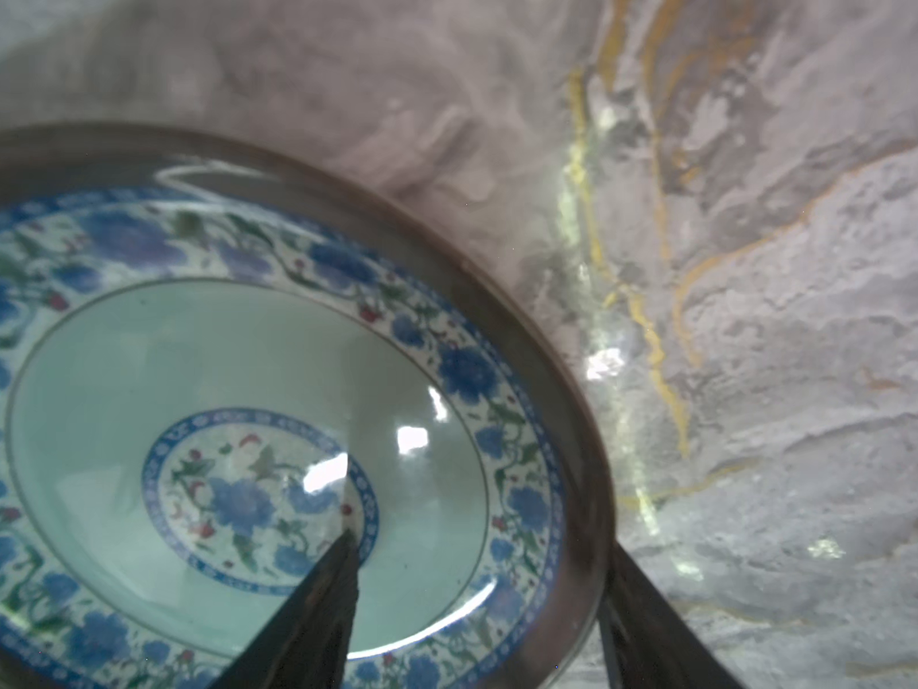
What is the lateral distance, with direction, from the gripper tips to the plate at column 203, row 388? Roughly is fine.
6 centimetres to the left

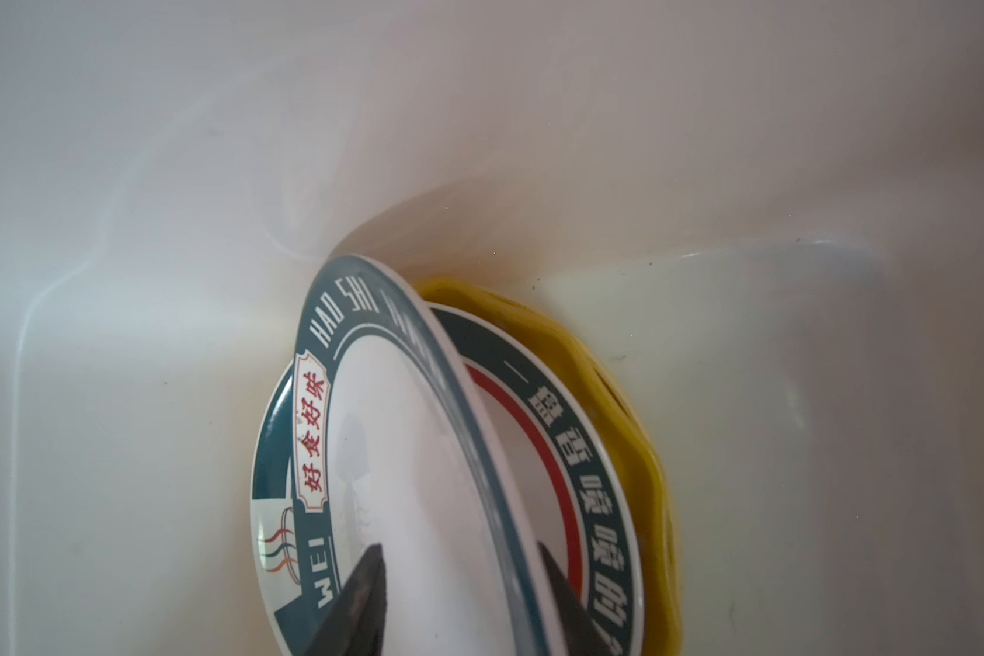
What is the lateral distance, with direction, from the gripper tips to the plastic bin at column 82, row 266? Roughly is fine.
12 centimetres to the left

